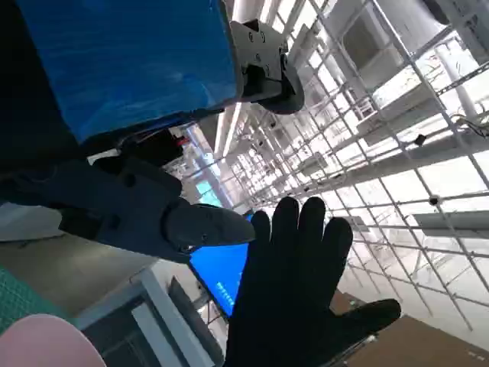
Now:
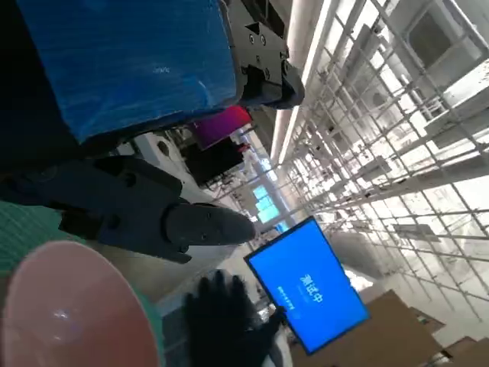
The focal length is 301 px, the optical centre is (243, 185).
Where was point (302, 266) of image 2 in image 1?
[241, 261]
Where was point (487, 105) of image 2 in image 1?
[407, 107]
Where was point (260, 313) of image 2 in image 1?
[199, 311]
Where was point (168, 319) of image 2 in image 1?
[98, 325]
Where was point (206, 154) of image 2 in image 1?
[142, 146]
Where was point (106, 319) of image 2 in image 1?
out of view
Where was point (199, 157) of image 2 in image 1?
[134, 150]
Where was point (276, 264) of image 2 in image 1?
[216, 261]
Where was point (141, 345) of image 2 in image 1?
out of view
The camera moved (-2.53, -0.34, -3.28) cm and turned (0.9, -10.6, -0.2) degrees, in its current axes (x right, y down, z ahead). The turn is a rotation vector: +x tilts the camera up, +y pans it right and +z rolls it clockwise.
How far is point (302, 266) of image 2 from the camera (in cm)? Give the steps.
In image 1: (241, 261)
Lens distortion: small
With the camera's turn undone = (241, 261) rotated by (-0.9, 10.6, 0.2) degrees = (297, 267)
Shift in x = 297 − 302 = -5 px, too small to triangulate
Depth by eye ≈ 118.5 cm
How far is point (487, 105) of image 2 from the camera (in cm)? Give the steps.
In image 1: (407, 107)
Lens distortion: small
With the camera's turn undone = (407, 107) rotated by (-0.9, 10.6, 0.2) degrees = (488, 103)
Shift in y = 103 − 105 = -2 px, too small to triangulate
Depth by eye ≈ 241.2 cm
